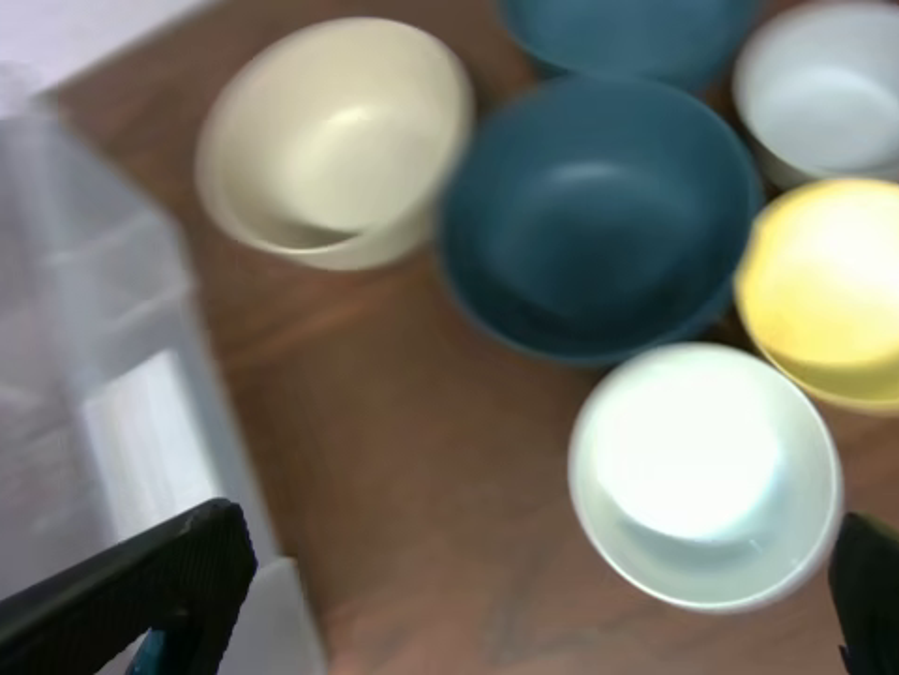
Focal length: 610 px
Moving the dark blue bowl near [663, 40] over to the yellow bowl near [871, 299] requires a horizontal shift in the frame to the right.
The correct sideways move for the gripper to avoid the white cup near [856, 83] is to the left.
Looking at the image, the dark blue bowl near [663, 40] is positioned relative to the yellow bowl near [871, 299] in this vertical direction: up.
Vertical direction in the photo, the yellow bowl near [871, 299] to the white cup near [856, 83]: up.
